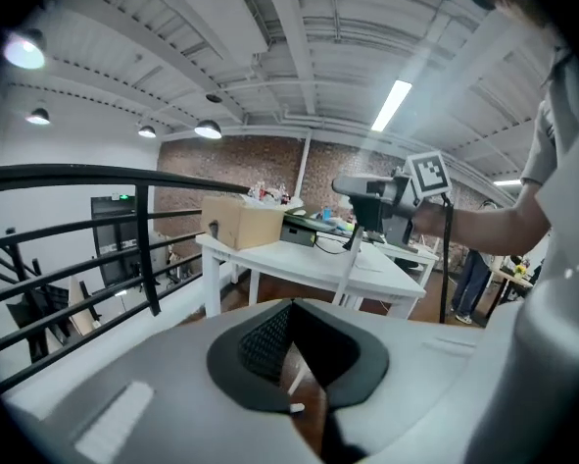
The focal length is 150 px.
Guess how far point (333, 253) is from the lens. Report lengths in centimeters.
Estimated at 60.0cm.
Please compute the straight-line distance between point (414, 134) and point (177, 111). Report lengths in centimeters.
roughly 625.9cm
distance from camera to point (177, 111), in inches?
It's 115.5in away.
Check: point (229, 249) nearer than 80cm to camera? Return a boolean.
true
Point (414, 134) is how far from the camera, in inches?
Approximately 92.3in.
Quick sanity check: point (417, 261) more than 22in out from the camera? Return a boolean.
true
